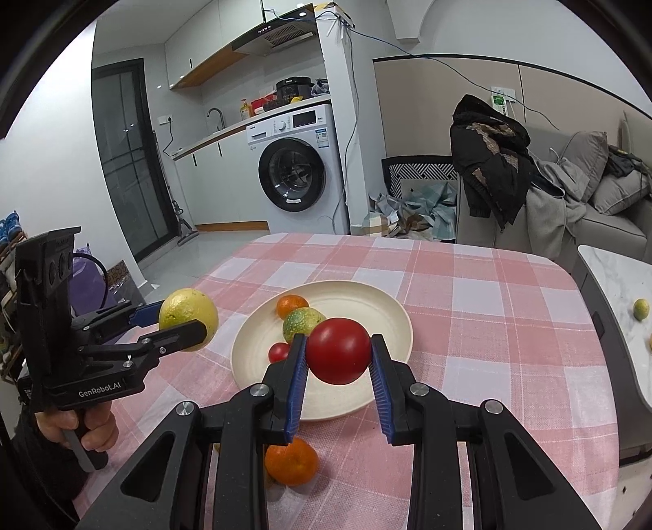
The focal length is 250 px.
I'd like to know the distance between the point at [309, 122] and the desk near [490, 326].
Approximately 158 centimetres
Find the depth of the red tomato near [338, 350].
Approximately 10 centimetres
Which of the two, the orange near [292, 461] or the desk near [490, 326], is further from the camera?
The desk
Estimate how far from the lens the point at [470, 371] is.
Approximately 23 centimetres
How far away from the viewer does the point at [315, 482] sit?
Approximately 16 centimetres
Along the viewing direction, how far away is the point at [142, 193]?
Approximately 194 centimetres
